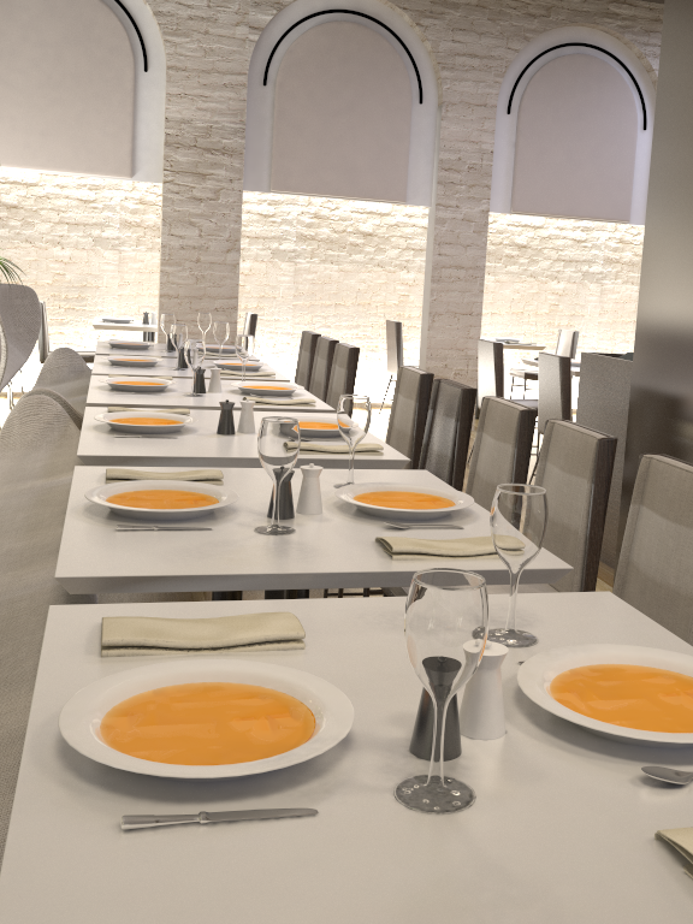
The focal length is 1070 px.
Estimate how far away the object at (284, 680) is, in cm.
119.2
